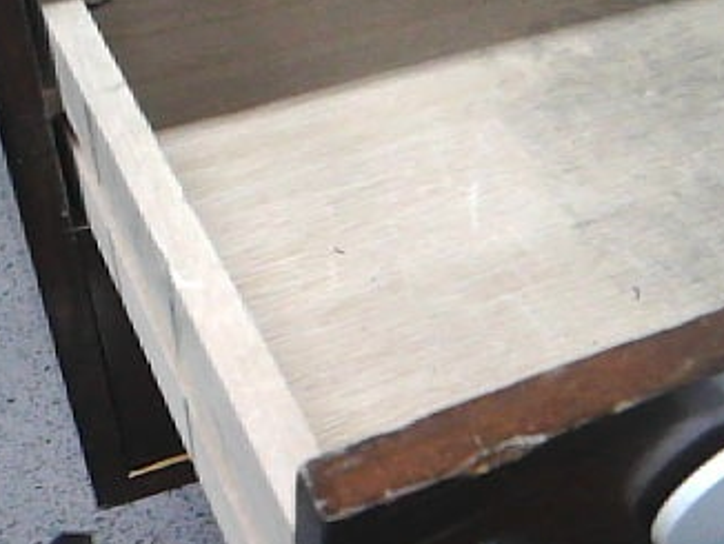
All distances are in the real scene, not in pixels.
straight-line distance point [474, 178] to point [540, 411]	14.8 cm
point [489, 7] z-depth	33.6 cm
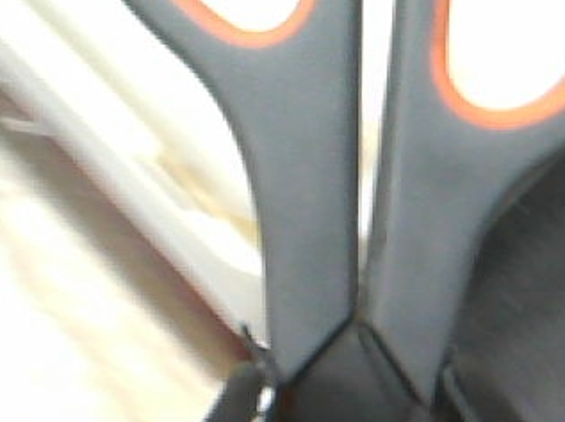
straight-line distance point [271, 79] to point [426, 191]	2.4 cm
point [419, 57] z-depth	10.7 cm
